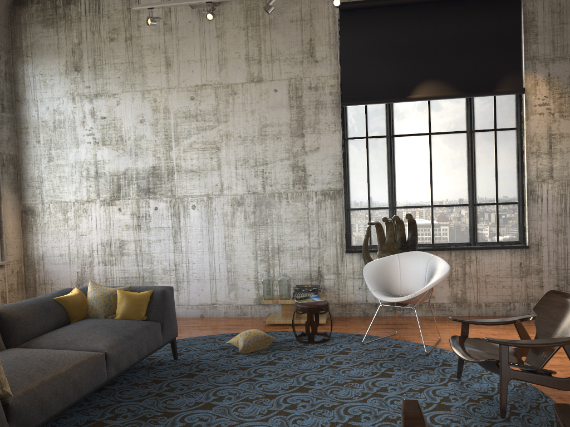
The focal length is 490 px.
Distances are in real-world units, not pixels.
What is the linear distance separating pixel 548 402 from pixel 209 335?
396 centimetres

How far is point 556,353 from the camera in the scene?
5080 millimetres

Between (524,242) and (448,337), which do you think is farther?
(524,242)

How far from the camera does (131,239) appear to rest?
25.2 ft

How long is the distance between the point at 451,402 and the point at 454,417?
0.30 metres

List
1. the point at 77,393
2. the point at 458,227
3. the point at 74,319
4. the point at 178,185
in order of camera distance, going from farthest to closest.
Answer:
the point at 178,185 → the point at 458,227 → the point at 74,319 → the point at 77,393

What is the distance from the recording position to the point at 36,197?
311 inches

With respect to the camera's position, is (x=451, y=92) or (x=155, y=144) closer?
(x=451, y=92)

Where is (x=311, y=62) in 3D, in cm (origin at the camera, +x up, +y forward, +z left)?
(243, 716, -39)

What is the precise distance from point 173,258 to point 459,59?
5.05 m

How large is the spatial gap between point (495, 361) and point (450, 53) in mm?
4748

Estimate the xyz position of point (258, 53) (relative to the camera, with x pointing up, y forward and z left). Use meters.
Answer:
(2.60, 7.28, 0.40)

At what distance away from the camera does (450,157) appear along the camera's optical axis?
703 centimetres

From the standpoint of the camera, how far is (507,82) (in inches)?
265

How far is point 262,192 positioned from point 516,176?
3614 mm

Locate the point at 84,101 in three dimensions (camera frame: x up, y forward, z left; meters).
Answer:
(2.00, 7.71, 3.13)

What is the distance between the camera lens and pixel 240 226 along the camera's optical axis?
7422mm

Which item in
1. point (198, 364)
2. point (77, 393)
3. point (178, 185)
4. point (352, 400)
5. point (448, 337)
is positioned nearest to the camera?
point (77, 393)

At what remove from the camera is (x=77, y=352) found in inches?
150

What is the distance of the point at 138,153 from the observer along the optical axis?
7.61 m

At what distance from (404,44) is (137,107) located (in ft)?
13.4

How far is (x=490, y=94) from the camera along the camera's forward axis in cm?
669

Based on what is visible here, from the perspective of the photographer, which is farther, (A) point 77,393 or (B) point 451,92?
(B) point 451,92
